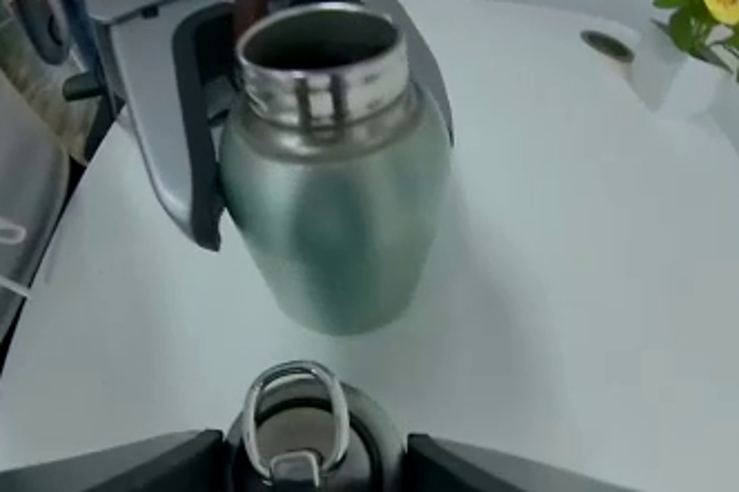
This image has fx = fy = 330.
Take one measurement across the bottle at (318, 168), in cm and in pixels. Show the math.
True size ~ 6.2 cm
Endpoints: (221, 168), (448, 168)
Size in the image = 448 - 221 = 227 px
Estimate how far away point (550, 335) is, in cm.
14.5
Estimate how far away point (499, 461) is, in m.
0.065
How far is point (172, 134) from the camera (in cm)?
9.1
